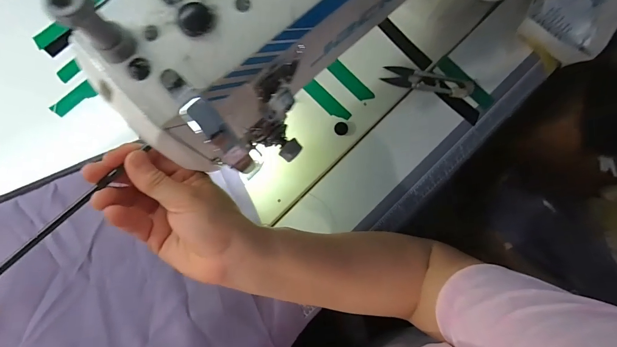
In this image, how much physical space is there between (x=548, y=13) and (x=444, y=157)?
0.684 feet

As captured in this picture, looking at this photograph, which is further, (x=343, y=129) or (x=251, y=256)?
(x=343, y=129)

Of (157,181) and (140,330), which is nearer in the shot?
(157,181)

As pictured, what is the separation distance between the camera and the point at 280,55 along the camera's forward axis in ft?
0.57

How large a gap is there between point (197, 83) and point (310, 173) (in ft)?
0.74

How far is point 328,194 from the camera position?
375 millimetres

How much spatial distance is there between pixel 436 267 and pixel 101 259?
1.131 ft

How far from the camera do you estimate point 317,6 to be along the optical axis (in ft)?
0.56

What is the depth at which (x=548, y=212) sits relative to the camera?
2.131 ft

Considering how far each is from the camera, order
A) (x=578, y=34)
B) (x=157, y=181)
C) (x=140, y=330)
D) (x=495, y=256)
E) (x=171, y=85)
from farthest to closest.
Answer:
(x=495, y=256)
(x=578, y=34)
(x=140, y=330)
(x=157, y=181)
(x=171, y=85)

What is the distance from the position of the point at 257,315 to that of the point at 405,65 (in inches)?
12.87

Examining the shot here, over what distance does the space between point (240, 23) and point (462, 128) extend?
0.30m

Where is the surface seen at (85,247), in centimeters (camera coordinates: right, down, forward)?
(-23.5, 7.8, 34.9)

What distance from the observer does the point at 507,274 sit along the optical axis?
10.74 inches

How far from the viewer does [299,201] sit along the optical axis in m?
0.37

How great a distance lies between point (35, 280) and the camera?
0.34 meters

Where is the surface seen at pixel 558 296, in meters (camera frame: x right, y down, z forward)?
(0.172, 0.085, 0.227)

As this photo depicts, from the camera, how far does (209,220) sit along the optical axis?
0.24m

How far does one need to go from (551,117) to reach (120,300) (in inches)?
28.83

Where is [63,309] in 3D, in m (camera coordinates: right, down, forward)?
(-0.255, 0.141, 0.343)

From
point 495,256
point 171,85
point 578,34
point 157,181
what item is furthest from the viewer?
point 495,256

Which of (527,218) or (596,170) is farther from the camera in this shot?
(527,218)

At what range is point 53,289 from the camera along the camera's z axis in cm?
34.6
